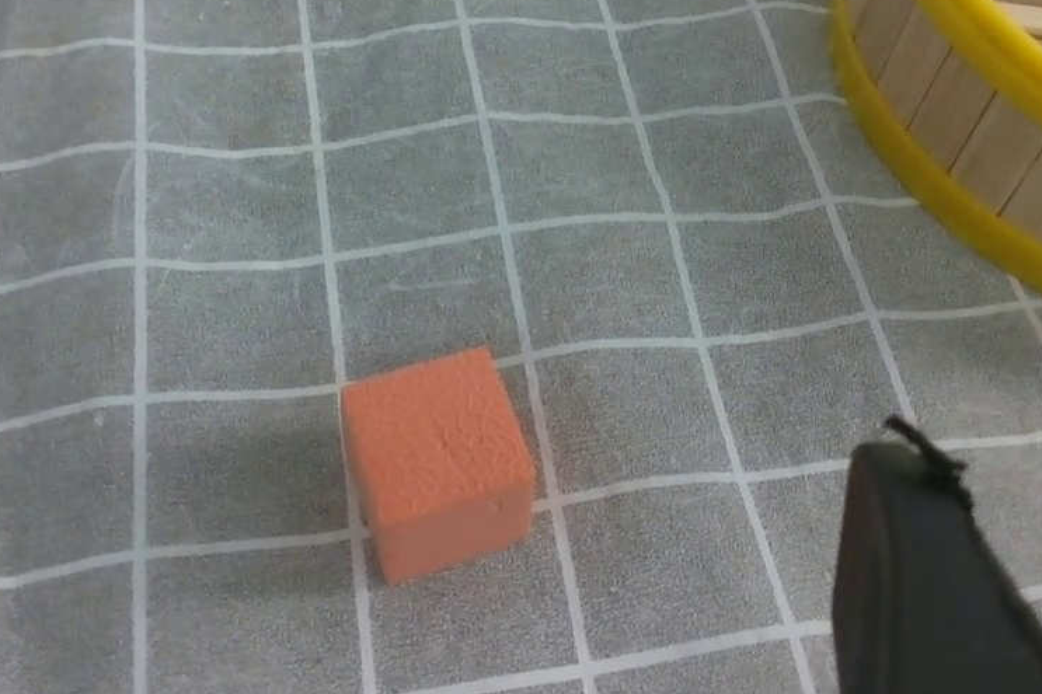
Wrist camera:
gripper aperture needed for the orange cube? [inches]
1.5 in

The orange cube vs the steamer, which is nearer the lens?
the orange cube

